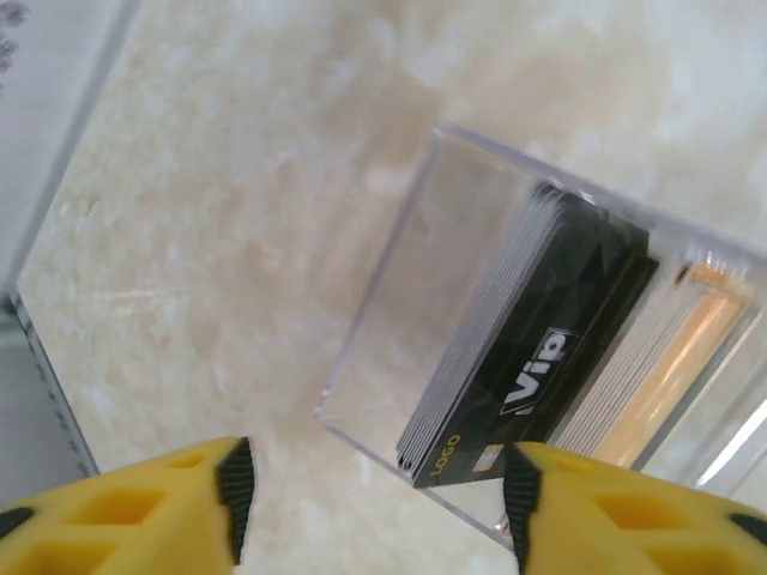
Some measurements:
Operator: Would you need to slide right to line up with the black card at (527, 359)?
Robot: yes
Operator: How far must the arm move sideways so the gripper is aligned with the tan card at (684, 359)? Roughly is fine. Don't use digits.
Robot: right: seven centimetres
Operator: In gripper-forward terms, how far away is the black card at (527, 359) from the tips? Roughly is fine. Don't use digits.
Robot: four centimetres
